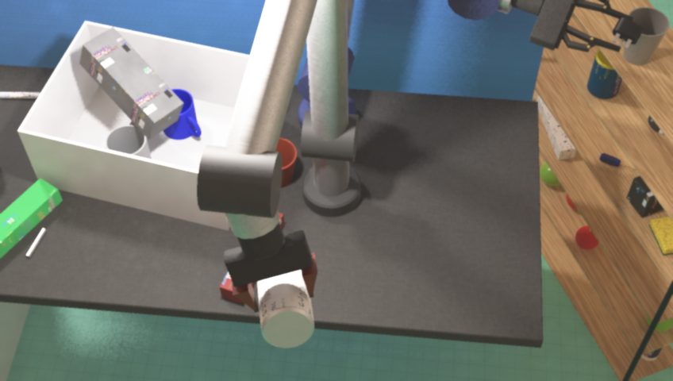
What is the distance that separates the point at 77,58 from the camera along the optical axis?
6.695 ft

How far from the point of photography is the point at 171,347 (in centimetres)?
274.1

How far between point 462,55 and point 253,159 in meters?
1.052

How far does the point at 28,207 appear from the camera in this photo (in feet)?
6.361

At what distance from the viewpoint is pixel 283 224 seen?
6.400 feet

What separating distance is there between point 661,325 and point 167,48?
4.577ft

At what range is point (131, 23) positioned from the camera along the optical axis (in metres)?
2.256

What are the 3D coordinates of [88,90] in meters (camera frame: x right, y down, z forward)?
(-0.522, -0.210, 2.124)

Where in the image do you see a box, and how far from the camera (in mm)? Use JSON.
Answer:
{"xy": [130, 82], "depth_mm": 1909}

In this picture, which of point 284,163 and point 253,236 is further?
point 284,163

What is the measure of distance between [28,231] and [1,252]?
68 mm

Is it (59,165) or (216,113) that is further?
(216,113)

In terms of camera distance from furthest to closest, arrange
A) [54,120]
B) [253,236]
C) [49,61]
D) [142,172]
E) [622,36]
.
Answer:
[49,61]
[54,120]
[142,172]
[622,36]
[253,236]

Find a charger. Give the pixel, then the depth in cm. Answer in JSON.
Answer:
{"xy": [627, 32], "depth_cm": 170.8}

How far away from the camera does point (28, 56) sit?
7.816 ft

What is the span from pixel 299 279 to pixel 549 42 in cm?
63.2

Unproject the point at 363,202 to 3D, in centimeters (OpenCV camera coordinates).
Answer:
(5.4, 2.3, 198.5)

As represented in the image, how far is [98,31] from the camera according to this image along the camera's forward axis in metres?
2.055

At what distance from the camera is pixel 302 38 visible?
4.404 feet
